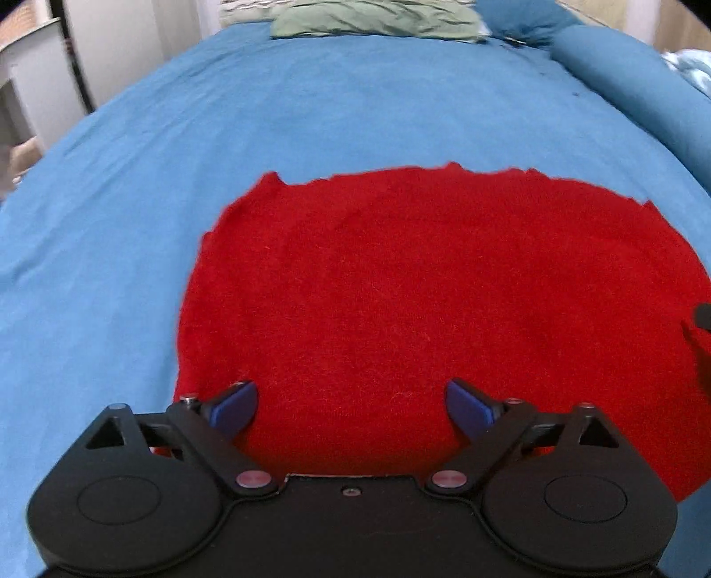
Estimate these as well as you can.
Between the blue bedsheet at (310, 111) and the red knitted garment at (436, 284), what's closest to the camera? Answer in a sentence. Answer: Looking at the blue bedsheet at (310, 111) and the red knitted garment at (436, 284), the camera sits closer to the red knitted garment.
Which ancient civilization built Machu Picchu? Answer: Machu Picchu was built by the Inca.
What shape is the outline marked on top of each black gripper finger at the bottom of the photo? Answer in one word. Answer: Oval
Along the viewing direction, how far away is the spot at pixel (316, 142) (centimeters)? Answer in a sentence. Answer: From the viewpoint of this photo, the spot at pixel (316, 142) is 28.0 cm away.
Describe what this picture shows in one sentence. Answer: A black two-fingered gripper is in front of a piece of red fabric laid on a bed with a blue sheet, with pillows at the far end.
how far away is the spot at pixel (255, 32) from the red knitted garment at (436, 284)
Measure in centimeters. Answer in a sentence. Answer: The distance from the red knitted garment at (436, 284) to the spot at pixel (255, 32) is 110.0 cm.
